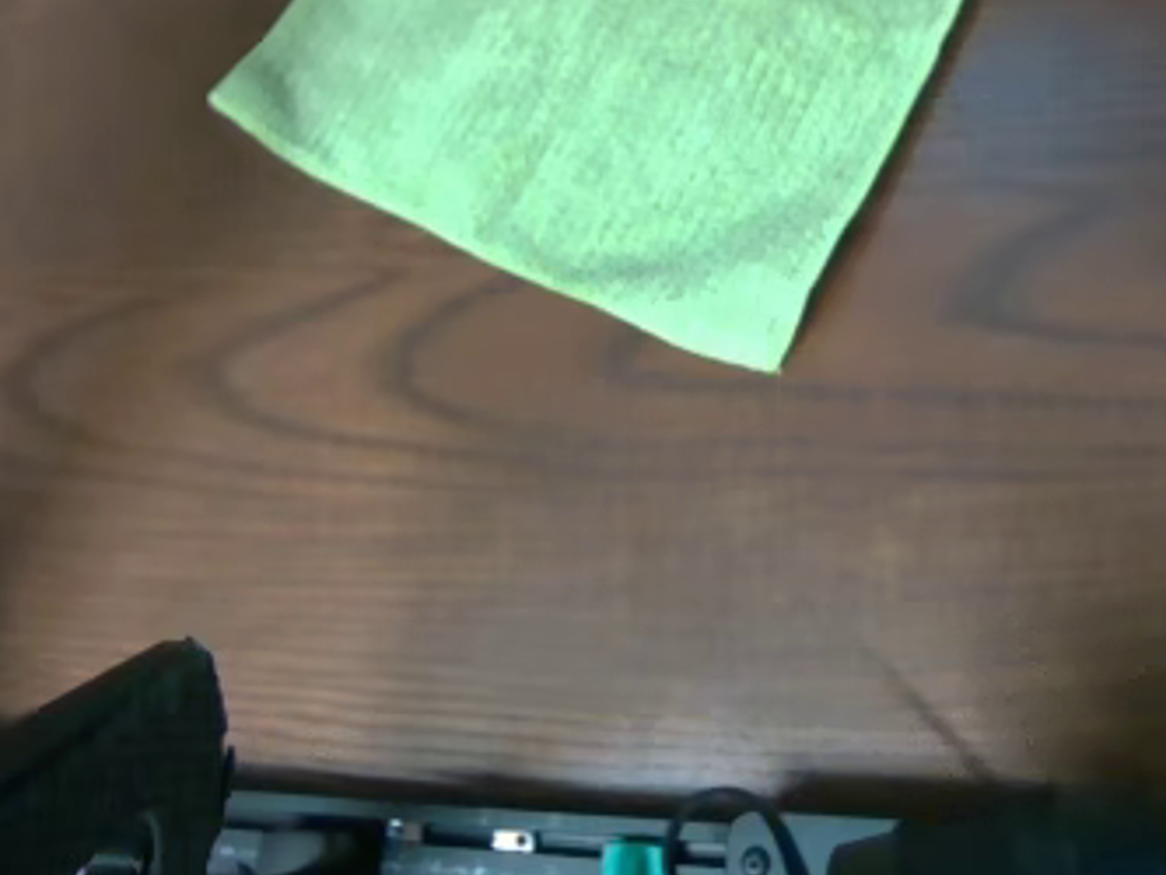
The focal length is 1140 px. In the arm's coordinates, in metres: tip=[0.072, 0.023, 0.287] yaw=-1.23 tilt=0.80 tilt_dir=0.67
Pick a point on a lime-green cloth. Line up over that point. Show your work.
Lime-green cloth: pixel (590, 61)
Spot straight below the gripper: (997, 717)
Offset right in the picture: about -0.148 m
Offset up in the picture: about 0.262 m
Picture right, in the arm's axes = (cos(yaw), sin(yaw)) = (cos(-1.23), sin(-1.23)) = (0.334, -0.942)
Picture up, in the arm's axes = (-sin(yaw), cos(yaw)) = (0.942, 0.334)
Move = offset right * picture right + offset up * picture up = -0.148 * (0.334, -0.942) + 0.262 * (0.942, 0.334) = (0.197, 0.227) m
Target = tip + move = (0.072, 0.023) + (0.197, 0.227) = (0.269, 0.250) m
Distance to move = sqrt(0.197^2 + 0.227^2) = 0.301 m
Lined up to begin with (within 0.02 m)? 0.301 >= 0.02, so no
